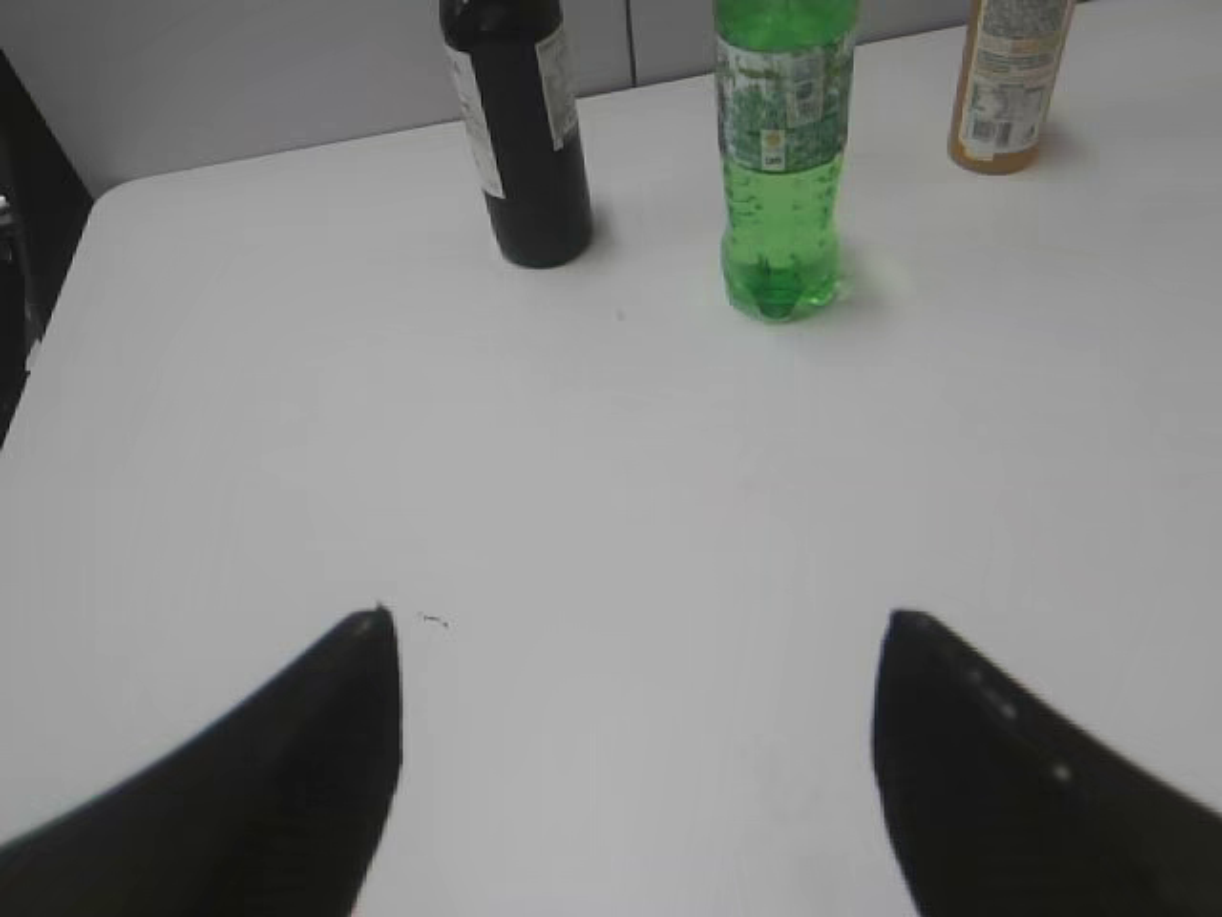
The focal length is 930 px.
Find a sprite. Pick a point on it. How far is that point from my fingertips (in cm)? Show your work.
Where the fingertips would meet: pixel (634, 684), depth ≈ 12.0 cm
Sprite: pixel (779, 170), depth ≈ 42.3 cm
Forward = object depth - fingertip depth = 42.3 - 12.0 = 30.3 cm
Right of the fingertips ≈ 7.1 cm
Down from the fingertips ≈ -15.0 cm
Straight-line distance = √(forward² + right² + down²) = √(30.3² + 7.1² + (-15.0)²) = 34.5 cm
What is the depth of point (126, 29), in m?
0.585
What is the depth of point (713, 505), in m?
0.422
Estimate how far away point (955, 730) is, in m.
0.096
